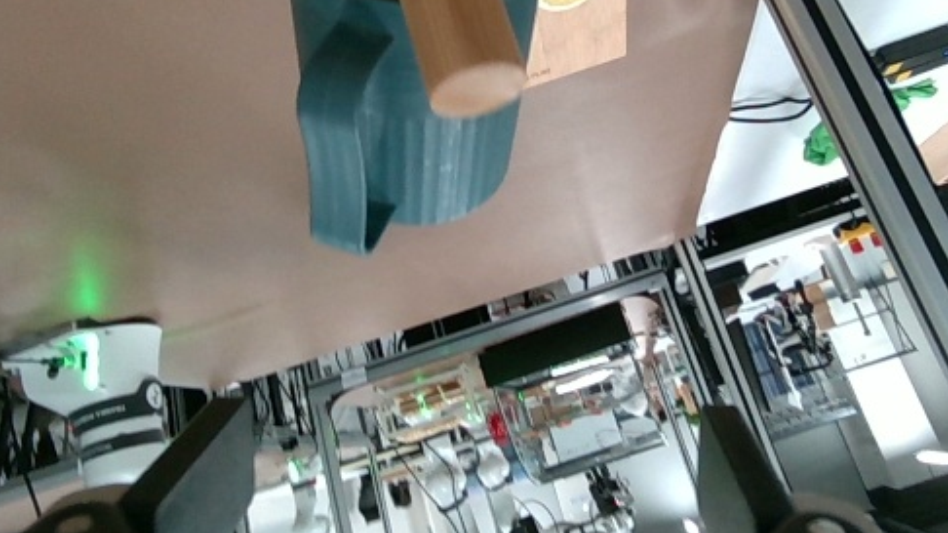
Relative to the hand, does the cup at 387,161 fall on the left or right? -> left
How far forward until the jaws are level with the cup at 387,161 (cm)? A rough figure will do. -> around 8 cm
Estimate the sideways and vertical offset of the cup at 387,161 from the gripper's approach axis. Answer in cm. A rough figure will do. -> left 3 cm, up 5 cm
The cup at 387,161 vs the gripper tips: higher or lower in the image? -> higher
